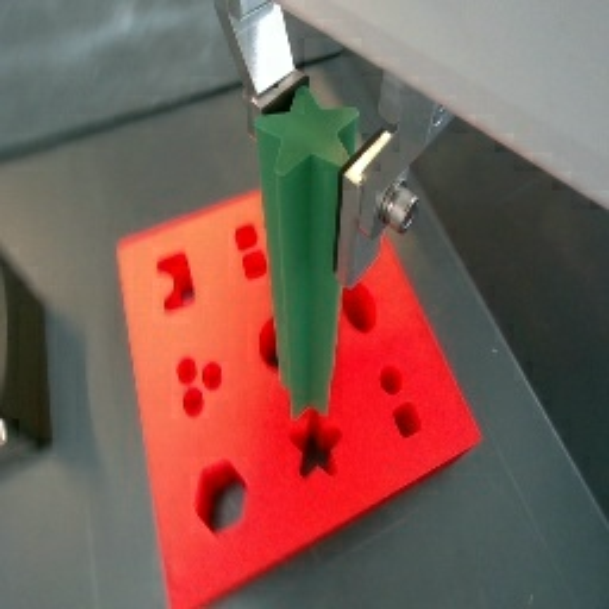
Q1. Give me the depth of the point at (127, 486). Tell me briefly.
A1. In camera coordinates, the point at (127, 486) has a depth of 0.298 metres.

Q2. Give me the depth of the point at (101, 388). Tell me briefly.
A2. In camera coordinates, the point at (101, 388) has a depth of 0.329 metres.

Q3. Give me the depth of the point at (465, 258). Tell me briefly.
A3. In camera coordinates, the point at (465, 258) has a depth of 0.386 metres.

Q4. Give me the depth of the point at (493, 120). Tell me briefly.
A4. In camera coordinates, the point at (493, 120) has a depth of 0.068 metres.

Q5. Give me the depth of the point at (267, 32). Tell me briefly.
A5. In camera coordinates, the point at (267, 32) has a depth of 0.120 metres.

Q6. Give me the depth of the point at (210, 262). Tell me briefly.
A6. In camera coordinates, the point at (210, 262) has a depth of 0.325 metres.

